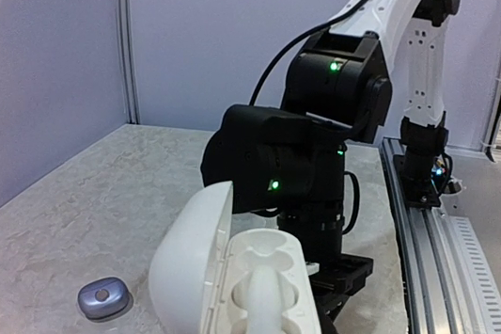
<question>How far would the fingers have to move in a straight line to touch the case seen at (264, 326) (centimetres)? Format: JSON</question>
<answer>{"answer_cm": 3.8}</answer>
